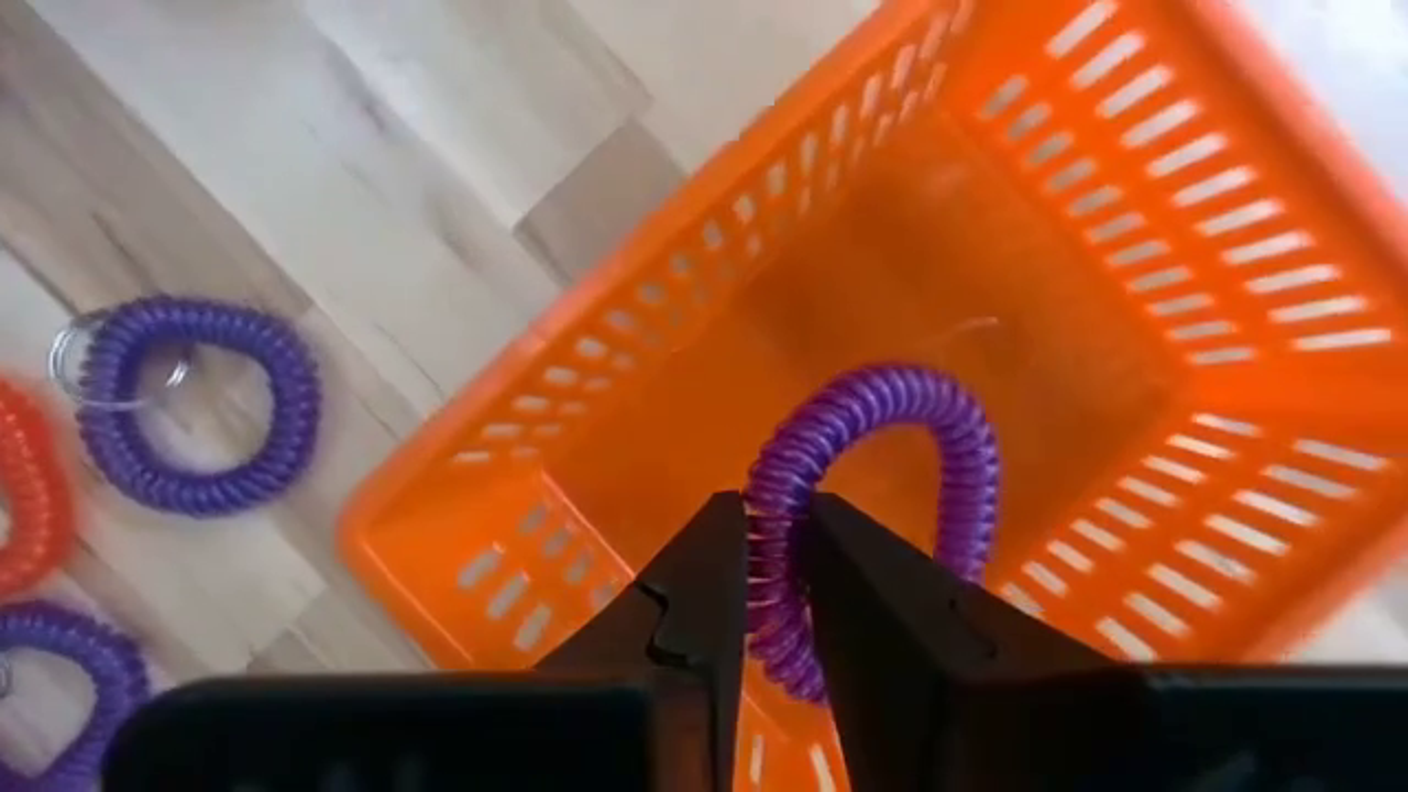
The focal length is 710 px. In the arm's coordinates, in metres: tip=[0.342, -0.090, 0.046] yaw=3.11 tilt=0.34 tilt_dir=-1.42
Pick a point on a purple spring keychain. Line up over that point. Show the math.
Purple spring keychain: pixel (870, 471)
Going straight down, the gripper lands at: (785, 517)
Offset right in the image ≈ 0.021 m
Offset up in the image ≈ 0.000 m
Image right, in the arm's axes = (cos(yaw), sin(yaw)) = (cos(3.11), sin(3.11)) = (-1.000, 0.032)
Image up, in the arm's axes = (-sin(yaw), cos(yaw)) = (-0.032, -1.000)
Move = offset right · image right + offset up · image up = 0.021 · (-1.000, 0.032) + 0.000 · (-0.032, -1.000) = (-0.021, 0.001) m
New position = tip + move = (0.342, -0.090) + (-0.021, 0.001) = (0.321, -0.089) m
Length of the move = √((-0.021)² + 0.001²) = 0.021 m
Lined up before the move (within 0.02 m)? 0.021 ≥ 0.02, so no
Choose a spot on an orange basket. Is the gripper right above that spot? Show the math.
Orange basket: pixel (1035, 245)
Going straight down, the gripper lands at: (785, 517)
Offset right in the image ≈ 0.056 m
Offset up in the image ≈ 0.052 m
Image right, in the arm's axes = (cos(yaw), sin(yaw)) = (cos(3.11), sin(3.11)) = (-1.000, 0.032)
Image up, in the arm's axes = (-sin(yaw), cos(yaw)) = (-0.032, -1.000)
Move = offset right · image right + offset up · image up = 0.056 · (-1.000, 0.032) + 0.052 · (-0.032, -1.000) = (-0.058, -0.050) m
New position = tip + move = (0.342, -0.090) + (-0.058, -0.050) = (0.284, -0.140) m
Length of the move = √((-0.058)² + (-0.050)²) = 0.077 m
Lined up (within 0.02 m)? 0.077 ≥ 0.02, so no
